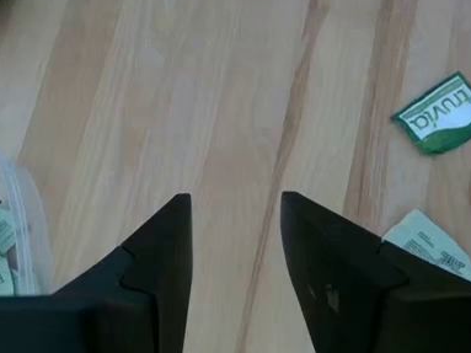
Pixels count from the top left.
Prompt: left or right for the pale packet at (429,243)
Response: Going by the photo, right.

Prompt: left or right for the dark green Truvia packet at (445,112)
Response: Going by the photo, right.

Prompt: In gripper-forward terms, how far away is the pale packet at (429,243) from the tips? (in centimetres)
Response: 10.2 cm more.

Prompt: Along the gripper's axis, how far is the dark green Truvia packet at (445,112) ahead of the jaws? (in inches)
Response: 5.6 in from the fingertips.

